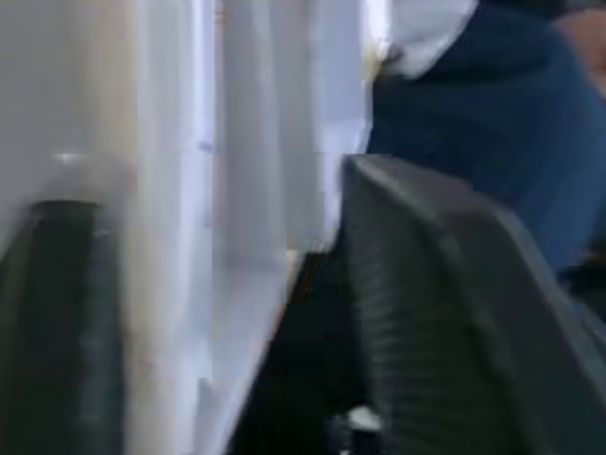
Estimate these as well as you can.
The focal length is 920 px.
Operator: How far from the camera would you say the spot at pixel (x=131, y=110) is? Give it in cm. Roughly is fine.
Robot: 9 cm
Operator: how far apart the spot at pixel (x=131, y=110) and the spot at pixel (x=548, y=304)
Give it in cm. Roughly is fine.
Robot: 4 cm
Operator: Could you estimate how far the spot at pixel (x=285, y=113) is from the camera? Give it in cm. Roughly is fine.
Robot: 17 cm
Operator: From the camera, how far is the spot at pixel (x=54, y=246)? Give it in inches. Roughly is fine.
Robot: 3 in
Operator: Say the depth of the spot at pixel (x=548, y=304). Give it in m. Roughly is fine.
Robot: 0.07 m
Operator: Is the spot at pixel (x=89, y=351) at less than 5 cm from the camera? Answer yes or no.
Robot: no
